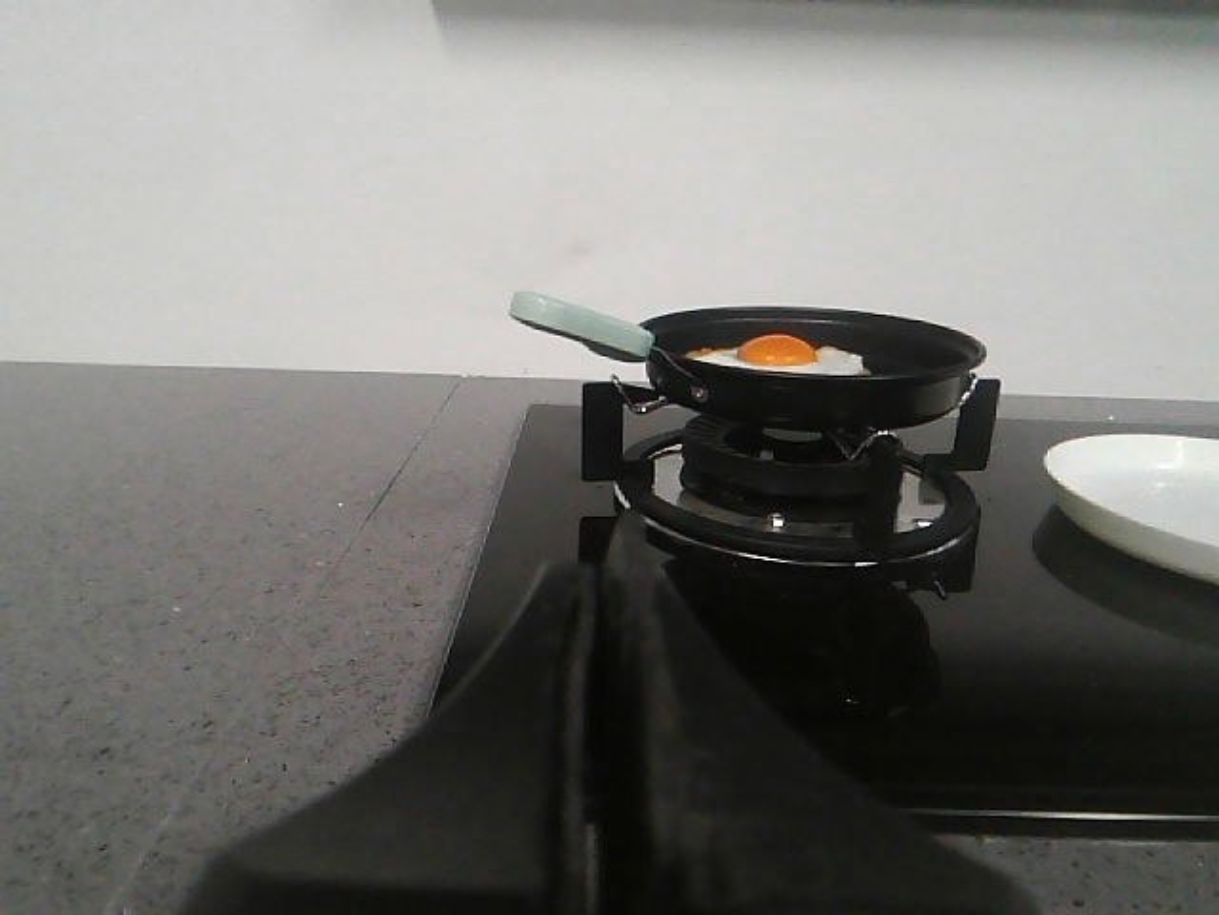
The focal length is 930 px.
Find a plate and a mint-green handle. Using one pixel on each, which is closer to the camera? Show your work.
Plate: at (1139, 494), depth ≈ 50.6 cm
Mint-green handle: at (616, 338), depth ≈ 37.8 cm
Depths: 37.8 < 50.6
Closer: mint-green handle
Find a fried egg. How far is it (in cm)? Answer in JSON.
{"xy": [776, 351], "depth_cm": 47.6}
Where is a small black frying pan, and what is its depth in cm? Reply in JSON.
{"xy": [903, 351], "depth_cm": 49.8}
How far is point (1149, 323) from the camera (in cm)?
74.5
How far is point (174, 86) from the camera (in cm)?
68.8
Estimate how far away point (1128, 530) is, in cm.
41.1
